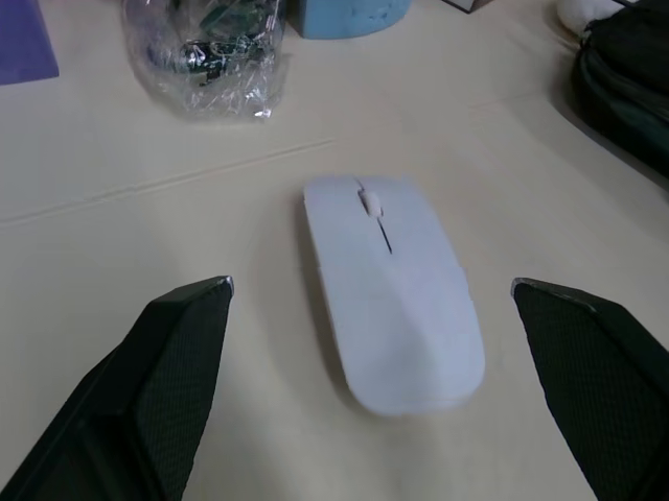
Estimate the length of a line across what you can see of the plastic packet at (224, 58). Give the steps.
Physical span: about 9.3 cm
Endpoints: (131, 58), (279, 58)
Span in the image = 279 - 131 = 148 px
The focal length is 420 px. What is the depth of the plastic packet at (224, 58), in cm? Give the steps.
Distance from the camera = focal length * physical span / span in the image = 420 * 9.3 / 148 = 26.4 cm
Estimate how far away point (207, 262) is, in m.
0.176
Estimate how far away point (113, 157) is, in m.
0.208
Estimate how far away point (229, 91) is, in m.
0.230
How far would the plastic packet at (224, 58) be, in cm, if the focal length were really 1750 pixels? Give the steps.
Distance from the camera = focal length * physical span / span in the image = 1750 * 9.3 / 148 = 110.0 cm
